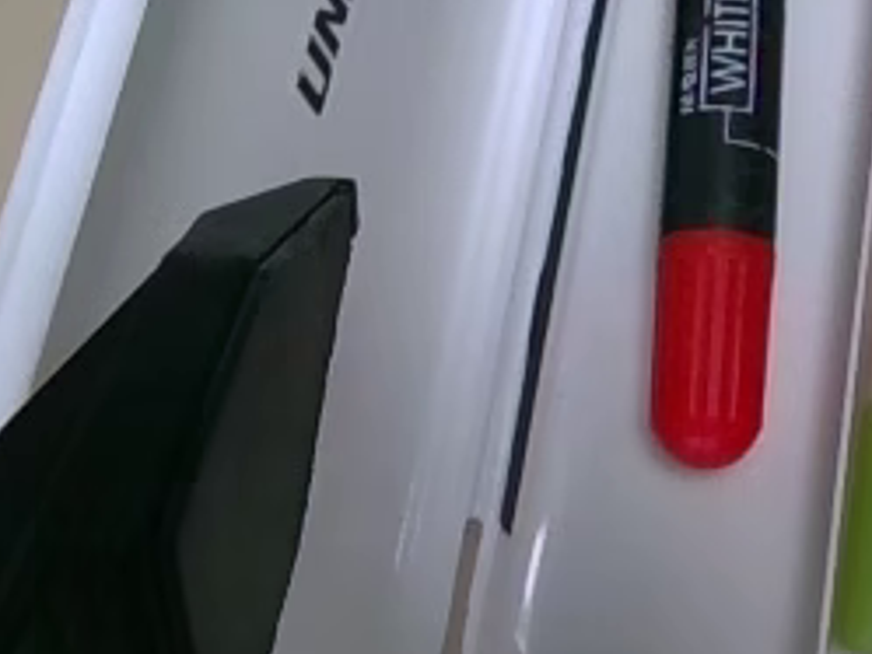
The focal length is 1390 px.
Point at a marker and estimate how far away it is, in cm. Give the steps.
Pixel: (716, 204)
Edge pixels: (673, 92), (777, 97)
Span in the image = √((777 - 673)² + (97 - 92)²) = 104 px
Actual span ≈ 1.6 cm
Distance = focal length × actual span / span in the image = 1390 × 1.6 / 104 = 21.4 cm
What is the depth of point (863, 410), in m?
0.197
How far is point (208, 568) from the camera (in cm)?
8.4
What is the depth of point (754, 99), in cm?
21.2
